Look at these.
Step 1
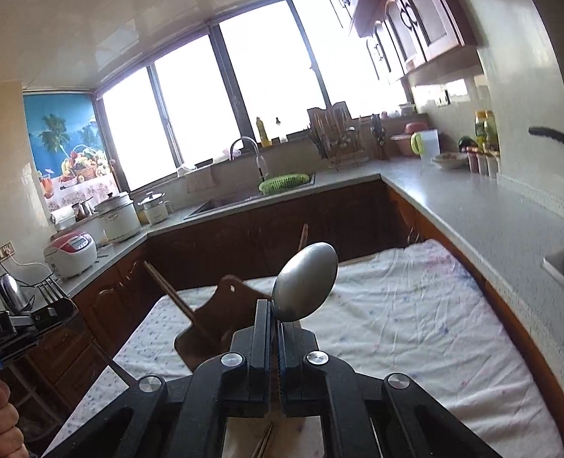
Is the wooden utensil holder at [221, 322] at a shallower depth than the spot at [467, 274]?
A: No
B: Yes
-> B
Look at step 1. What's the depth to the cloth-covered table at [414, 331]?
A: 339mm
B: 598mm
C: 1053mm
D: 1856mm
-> A
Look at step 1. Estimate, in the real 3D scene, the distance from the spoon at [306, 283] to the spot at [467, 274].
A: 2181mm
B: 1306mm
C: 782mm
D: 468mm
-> D
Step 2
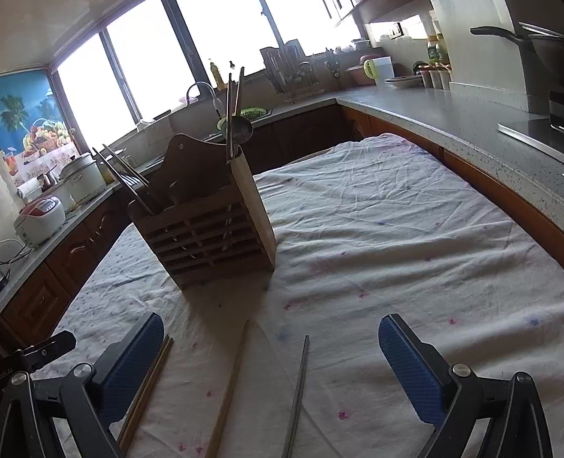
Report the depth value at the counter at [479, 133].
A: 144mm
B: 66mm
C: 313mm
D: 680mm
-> C
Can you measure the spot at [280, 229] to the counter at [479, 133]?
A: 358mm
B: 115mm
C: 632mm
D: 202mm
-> A
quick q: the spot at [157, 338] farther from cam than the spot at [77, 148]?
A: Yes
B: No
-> B
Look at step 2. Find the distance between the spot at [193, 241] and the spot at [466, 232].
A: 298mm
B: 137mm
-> A
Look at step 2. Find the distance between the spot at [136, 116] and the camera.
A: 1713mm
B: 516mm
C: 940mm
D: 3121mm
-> A
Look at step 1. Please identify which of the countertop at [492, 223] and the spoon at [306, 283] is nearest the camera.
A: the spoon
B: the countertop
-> A
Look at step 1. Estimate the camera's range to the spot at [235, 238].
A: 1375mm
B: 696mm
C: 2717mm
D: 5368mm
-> A
